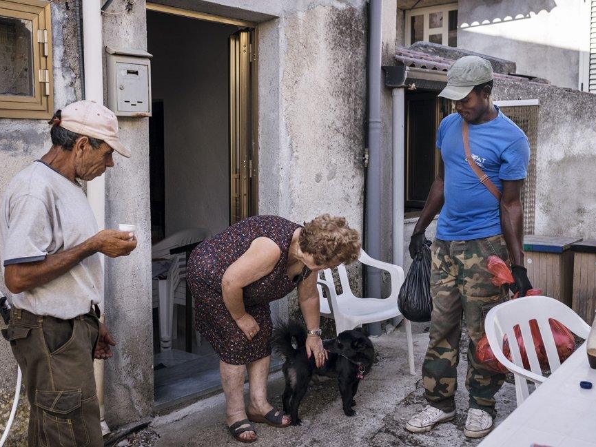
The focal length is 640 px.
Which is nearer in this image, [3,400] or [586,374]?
[586,374]

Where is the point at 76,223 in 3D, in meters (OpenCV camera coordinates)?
(-0.81, 0.00, 2.33)

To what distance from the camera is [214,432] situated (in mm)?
3766

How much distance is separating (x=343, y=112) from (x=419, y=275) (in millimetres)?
1714

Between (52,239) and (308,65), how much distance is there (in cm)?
296

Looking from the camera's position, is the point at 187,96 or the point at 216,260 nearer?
the point at 216,260

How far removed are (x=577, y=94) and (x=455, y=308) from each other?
4.02m

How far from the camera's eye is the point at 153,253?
5.67m

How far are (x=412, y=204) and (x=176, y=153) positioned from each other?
8.67 feet

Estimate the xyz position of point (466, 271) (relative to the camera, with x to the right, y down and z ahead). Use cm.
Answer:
(92, 26, 351)

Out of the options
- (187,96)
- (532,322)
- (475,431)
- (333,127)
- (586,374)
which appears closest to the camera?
(586,374)

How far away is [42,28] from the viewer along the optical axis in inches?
125

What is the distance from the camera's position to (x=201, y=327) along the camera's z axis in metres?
3.74

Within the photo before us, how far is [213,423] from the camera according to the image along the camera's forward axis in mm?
3883

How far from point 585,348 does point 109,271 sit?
8.00 ft

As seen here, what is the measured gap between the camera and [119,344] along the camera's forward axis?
370 centimetres

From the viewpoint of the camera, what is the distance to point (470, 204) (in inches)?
137

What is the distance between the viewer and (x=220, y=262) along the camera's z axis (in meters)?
3.41

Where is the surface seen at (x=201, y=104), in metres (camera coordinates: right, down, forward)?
(-0.98, -1.21, 6.47)

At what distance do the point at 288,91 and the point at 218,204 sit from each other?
79.6 inches

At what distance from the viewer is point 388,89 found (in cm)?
549

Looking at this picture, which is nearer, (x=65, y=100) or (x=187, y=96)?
(x=65, y=100)

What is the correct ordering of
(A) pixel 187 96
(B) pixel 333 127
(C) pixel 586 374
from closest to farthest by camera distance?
1. (C) pixel 586 374
2. (B) pixel 333 127
3. (A) pixel 187 96
